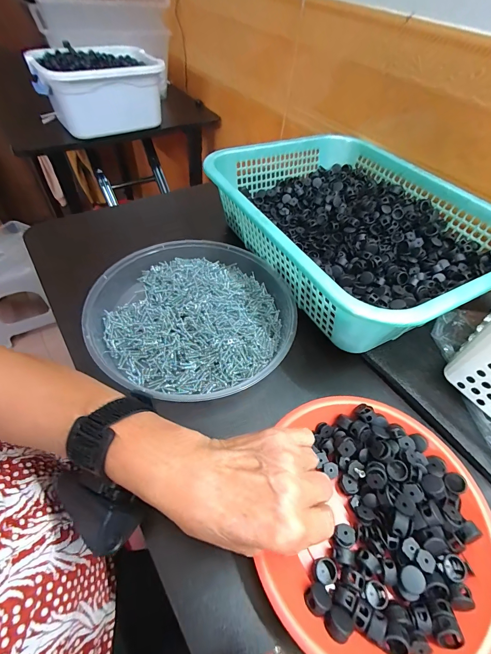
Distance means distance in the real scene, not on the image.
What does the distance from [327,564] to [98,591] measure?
0.759 feet

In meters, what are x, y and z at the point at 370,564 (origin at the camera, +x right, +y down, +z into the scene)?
(0.095, 0.180, 0.233)

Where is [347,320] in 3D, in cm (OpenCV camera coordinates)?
(10.2, -0.6, 31.0)

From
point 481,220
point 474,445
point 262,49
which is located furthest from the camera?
point 262,49

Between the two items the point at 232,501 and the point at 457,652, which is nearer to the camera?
the point at 232,501

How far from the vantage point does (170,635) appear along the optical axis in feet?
1.215

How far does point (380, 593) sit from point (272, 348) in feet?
0.744

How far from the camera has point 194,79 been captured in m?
0.878

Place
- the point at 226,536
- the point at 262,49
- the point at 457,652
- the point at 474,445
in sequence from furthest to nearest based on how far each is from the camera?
the point at 262,49
the point at 474,445
the point at 457,652
the point at 226,536

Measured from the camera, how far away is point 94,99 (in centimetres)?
63.7

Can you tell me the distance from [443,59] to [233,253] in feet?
1.211

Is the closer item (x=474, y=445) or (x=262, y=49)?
(x=474, y=445)

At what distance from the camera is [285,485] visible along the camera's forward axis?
0.185 meters

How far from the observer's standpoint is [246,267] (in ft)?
1.436

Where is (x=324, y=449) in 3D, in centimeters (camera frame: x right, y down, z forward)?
(7.3, 11.3, 28.6)

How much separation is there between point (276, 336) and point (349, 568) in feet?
0.732

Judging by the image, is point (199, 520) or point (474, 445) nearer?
point (199, 520)

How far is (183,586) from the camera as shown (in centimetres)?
23.3

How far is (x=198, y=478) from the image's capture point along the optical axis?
0.627ft

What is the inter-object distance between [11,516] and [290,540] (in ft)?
0.830

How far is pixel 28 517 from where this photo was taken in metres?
0.272

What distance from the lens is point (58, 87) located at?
1.989 feet

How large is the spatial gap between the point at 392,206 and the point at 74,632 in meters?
0.602
